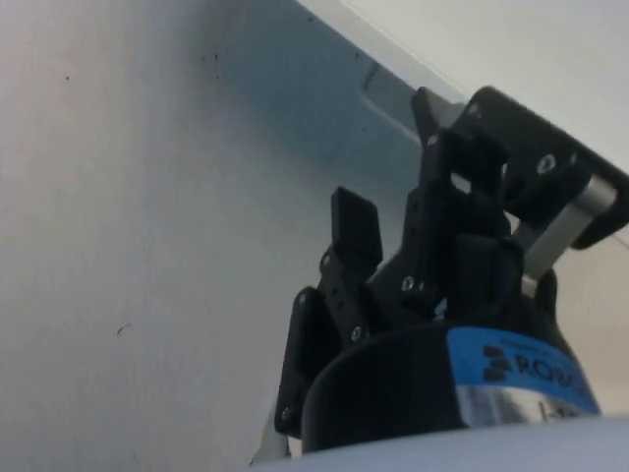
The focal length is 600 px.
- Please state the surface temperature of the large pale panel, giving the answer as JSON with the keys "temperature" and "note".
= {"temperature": null, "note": "The temperature of the panel cannot be determined from a photograph."}
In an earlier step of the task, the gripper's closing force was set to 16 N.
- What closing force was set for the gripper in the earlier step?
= The closing force was set to 16 N.
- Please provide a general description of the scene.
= A black mechanical gripper with jointed fingers and a blue and white label on its base extends into view from the lower right. Behind it is a large, pale, mostly plain surface with a few small dark marks, and a white edge runs diagonally across the upper right.
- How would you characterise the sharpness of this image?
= The image is somewhat soft and lacks fine detail.
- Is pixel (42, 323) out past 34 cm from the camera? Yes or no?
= yes
